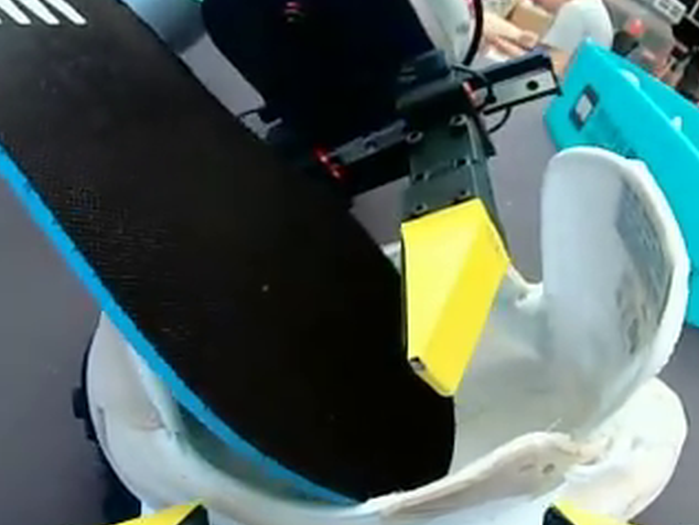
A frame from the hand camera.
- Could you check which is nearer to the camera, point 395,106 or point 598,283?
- Point 598,283 is closest.
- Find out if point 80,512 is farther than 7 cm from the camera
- yes
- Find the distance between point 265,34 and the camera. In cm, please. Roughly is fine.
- Roughly 15 cm from the viewpoint.
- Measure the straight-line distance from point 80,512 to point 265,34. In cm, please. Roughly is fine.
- I'd say 20 cm.
